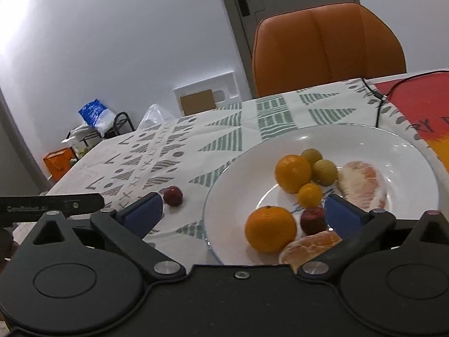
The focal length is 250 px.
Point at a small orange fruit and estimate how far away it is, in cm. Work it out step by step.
Location: (309, 195)
Edges: (297, 195), (322, 195)
Apparent size = 322 - 297 = 25 px
Real size: about 2.3 cm
Distance from the camera = focal length * real size / apparent size = 250 * 2.3 / 25 = 23.0 cm
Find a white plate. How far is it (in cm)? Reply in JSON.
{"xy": [247, 186], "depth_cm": 26.3}
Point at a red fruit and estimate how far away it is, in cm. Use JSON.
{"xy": [173, 197], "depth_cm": 29.4}
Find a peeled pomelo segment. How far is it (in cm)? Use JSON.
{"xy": [362, 183], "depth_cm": 21.3}
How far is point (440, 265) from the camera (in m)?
0.045
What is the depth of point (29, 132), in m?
2.071
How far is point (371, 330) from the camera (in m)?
0.033
